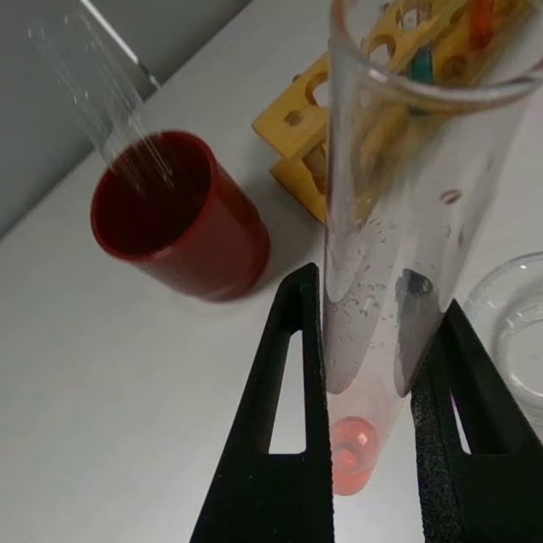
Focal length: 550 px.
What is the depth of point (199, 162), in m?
0.322
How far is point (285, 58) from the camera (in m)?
0.426
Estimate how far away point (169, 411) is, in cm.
36.4
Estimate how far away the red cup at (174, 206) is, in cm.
33.2
